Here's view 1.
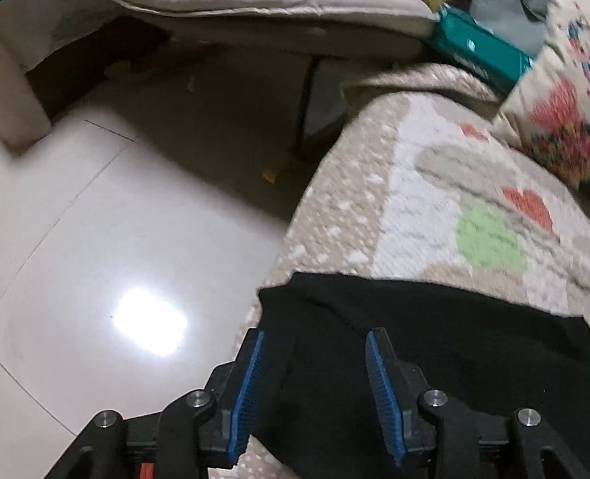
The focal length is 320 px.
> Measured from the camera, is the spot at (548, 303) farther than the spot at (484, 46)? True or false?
False.
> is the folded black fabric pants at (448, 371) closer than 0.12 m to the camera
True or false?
False.
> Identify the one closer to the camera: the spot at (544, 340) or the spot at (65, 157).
Of the two, the spot at (544, 340) and the spot at (65, 157), the one nearest the camera is the spot at (544, 340).
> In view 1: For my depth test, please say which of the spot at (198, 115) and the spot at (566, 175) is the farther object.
Between the spot at (566, 175) and the spot at (198, 115), the one that lies farther from the camera is the spot at (198, 115).
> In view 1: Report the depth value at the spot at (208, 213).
The distance between the camera and the spot at (208, 213) comes out to 0.630 m.
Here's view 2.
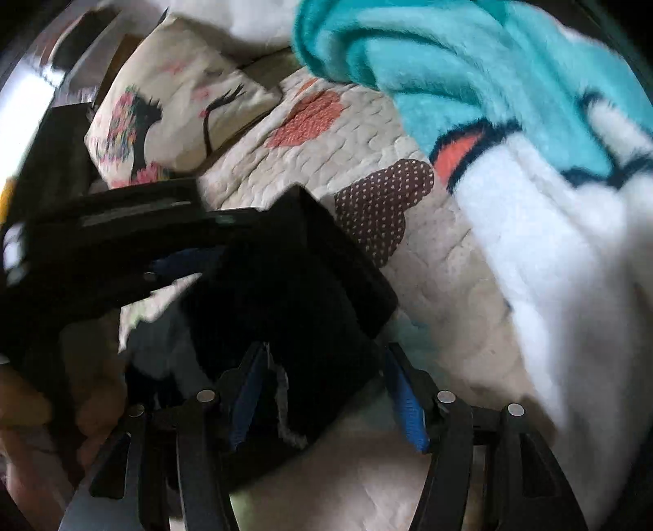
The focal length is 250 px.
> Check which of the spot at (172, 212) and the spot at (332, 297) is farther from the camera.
Measured from the camera, the farther of the spot at (172, 212) and the spot at (332, 297) is the spot at (332, 297).
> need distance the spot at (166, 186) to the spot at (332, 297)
The straight-line distance between the spot at (166, 186) and the spot at (332, 297) is 0.092 m.
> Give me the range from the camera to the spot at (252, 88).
The spot at (252, 88) sits 0.296 m from the camera.
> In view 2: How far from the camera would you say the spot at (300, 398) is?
The spot at (300, 398) is at a depth of 0.116 m.
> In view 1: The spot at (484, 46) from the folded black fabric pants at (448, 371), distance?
The Euclidean distance from the spot at (484, 46) to the folded black fabric pants at (448, 371) measures 0.483 m.
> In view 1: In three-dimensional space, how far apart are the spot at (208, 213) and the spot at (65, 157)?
A string stretched from the spot at (208, 213) to the spot at (65, 157) would measure 0.433 m.
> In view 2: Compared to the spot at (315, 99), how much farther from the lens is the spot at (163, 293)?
The spot at (163, 293) is more remote from the camera than the spot at (315, 99) by 0.038 m.
